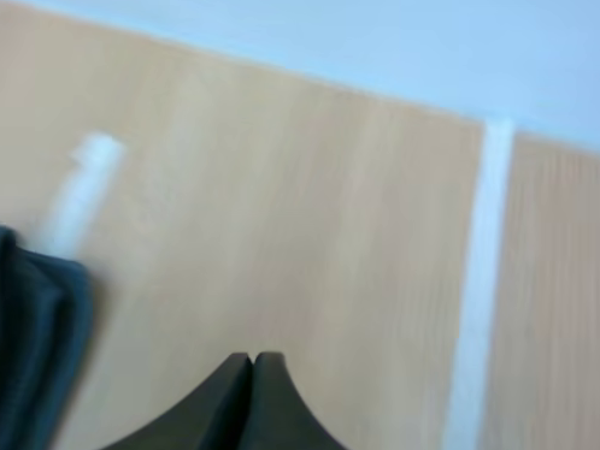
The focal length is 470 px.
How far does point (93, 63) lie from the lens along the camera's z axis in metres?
0.19

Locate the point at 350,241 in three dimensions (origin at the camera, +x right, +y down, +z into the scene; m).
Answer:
(0.018, 0.006, 0.172)

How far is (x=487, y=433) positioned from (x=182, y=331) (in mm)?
108

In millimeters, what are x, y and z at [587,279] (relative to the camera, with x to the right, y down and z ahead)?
(107, 20, 171)

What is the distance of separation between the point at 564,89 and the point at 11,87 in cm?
21.9

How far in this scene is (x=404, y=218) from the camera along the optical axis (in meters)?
0.18

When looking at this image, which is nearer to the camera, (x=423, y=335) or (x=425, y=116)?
(x=423, y=335)

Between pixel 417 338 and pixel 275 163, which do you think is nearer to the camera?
pixel 417 338

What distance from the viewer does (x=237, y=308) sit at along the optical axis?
16.2 centimetres

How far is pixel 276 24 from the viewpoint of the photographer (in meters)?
0.20

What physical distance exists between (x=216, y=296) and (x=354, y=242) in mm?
53

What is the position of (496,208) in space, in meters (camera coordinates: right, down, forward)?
(0.076, -0.006, 0.180)

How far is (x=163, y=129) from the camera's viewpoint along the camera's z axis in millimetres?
185

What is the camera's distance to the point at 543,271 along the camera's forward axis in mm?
171

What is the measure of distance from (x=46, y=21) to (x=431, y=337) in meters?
0.20

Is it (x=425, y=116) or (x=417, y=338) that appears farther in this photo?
(x=425, y=116)

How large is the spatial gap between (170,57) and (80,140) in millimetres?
50

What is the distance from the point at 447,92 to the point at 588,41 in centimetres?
5.2

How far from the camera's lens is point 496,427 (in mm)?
152

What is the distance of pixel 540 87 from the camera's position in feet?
0.61

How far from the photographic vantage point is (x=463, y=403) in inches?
6.07
